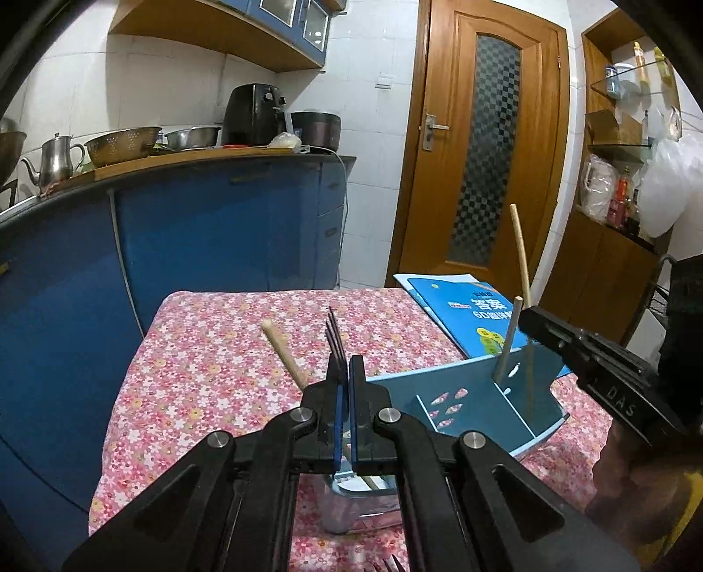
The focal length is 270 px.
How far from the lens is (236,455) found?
63 mm

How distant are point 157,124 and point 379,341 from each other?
104.9 centimetres

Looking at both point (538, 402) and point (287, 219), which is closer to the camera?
point (538, 402)

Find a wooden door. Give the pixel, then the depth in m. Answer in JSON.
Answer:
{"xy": [483, 141], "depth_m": 1.047}

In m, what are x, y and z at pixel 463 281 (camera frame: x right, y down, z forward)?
(0.230, -0.025, 0.516)

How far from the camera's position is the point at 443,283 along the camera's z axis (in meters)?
0.484

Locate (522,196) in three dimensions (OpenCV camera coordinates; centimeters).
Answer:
(88.8, -50.2, 112.7)

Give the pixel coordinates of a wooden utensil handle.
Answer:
(284, 352)

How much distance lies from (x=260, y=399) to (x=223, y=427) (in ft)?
0.153

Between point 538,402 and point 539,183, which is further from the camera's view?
point 539,183

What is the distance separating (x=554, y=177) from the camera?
1026 millimetres

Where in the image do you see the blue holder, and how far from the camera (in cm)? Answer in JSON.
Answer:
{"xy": [466, 405], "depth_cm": 17.5}

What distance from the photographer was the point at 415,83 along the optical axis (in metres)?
1.017

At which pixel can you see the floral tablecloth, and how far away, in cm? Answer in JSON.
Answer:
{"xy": [211, 374], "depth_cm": 24.4}

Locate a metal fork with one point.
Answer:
(335, 348)

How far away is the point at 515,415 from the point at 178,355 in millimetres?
325

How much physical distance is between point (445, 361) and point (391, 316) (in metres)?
0.104

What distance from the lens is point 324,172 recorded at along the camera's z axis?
104.5 centimetres

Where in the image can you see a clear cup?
(352,506)

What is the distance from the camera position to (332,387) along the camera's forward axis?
0.094 meters

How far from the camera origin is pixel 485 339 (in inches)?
12.84

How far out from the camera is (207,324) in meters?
0.310

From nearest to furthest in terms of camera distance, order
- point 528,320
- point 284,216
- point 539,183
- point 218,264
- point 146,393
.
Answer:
point 528,320
point 146,393
point 218,264
point 284,216
point 539,183
